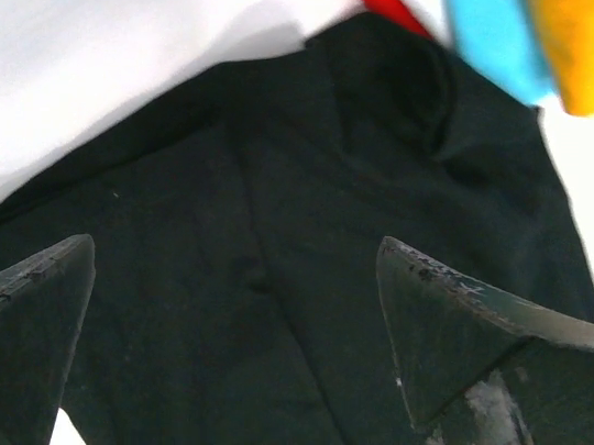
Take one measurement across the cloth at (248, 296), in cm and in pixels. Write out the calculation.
Real size ~ 27.7 cm
Edge pixels: (67, 412), (535, 114)
Size in the image = sqrt((535 - 67)**2 + (412 - 114)**2) = 555 px
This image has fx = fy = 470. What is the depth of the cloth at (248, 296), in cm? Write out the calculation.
Depth = focal length * real size / size in the image = 470 * 27.7 / 555 = 23.5 cm
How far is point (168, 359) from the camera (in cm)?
24.6
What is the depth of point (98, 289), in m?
0.224
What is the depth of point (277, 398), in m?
0.277
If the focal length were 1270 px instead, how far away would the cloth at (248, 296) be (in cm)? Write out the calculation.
Depth = focal length * real size / size in the image = 1270 * 27.7 / 555 = 63.4 cm
